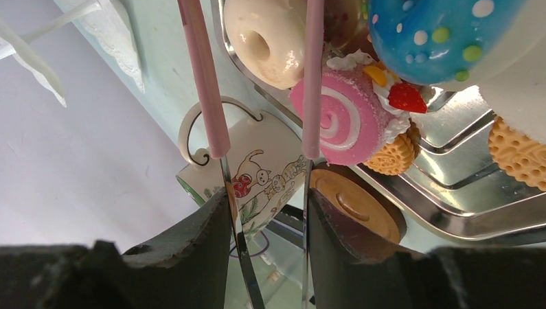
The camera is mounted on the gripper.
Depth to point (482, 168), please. 16.5 cm
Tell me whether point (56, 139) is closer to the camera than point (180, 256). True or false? false
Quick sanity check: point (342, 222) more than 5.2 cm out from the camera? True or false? true
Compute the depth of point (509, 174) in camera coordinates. 14.1 cm
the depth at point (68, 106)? 84.4 cm
